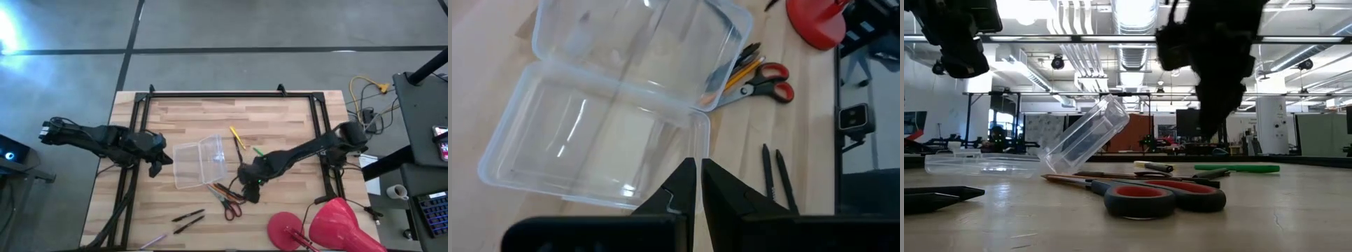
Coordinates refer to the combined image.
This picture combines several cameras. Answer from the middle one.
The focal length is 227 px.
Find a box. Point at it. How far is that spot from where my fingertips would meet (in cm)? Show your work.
Where the fingertips would meet: pixel (698, 167), depth ≈ 11.0 cm
Box: pixel (620, 112), depth ≈ 26.3 cm
Ahead = object depth − fingertip depth = 26.3 − 11.0 = 15.3 cm
Right of the fingertips ≈ -7.7 cm
Down from the fingertips ≈ -3.7 cm
Straight-line distance = √(ahead² + right² + down²) = √(15.3² + (-7.7)² + (-3.7)²) = 17.5 cm
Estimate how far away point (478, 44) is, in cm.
22.4
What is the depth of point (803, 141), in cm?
37.4
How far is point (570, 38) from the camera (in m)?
0.265
